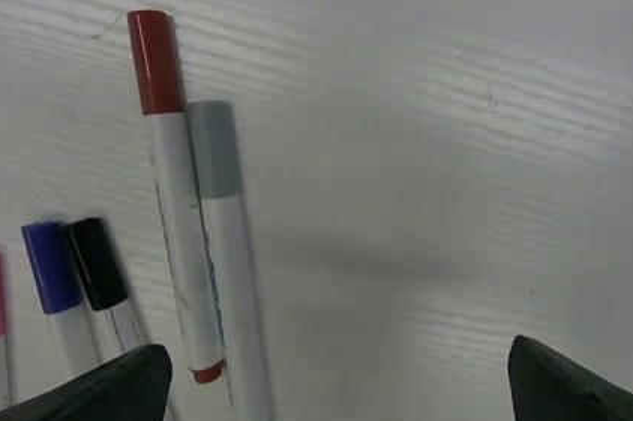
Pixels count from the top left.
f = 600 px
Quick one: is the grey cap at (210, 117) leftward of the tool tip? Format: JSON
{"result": true}
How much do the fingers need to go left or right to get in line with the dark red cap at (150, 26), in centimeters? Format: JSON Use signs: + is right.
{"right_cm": -5.7}
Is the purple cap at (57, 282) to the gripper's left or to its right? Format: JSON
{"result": "left"}
